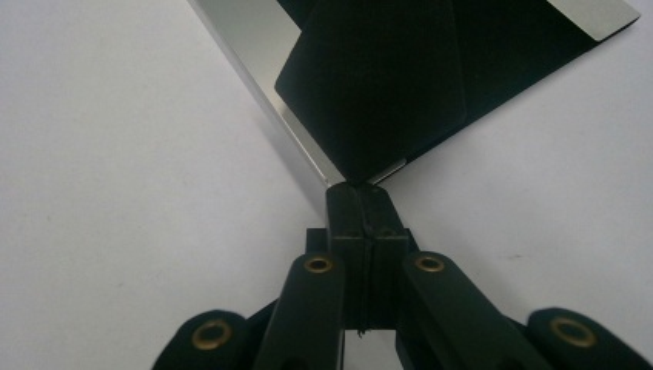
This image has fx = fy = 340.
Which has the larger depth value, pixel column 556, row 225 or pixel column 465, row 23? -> It's pixel column 465, row 23.
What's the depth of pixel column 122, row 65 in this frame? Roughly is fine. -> The depth is 14 centimeters.
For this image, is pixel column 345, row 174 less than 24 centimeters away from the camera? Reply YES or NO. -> YES
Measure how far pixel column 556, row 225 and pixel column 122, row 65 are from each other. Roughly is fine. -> Roughly 18 centimeters in a straight line.
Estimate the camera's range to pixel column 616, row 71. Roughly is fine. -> I'd say 14 centimeters.
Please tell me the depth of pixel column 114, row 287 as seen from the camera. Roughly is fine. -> I'd say 11 centimeters.
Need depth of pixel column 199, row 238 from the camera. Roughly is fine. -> Roughly 11 centimeters from the viewpoint.
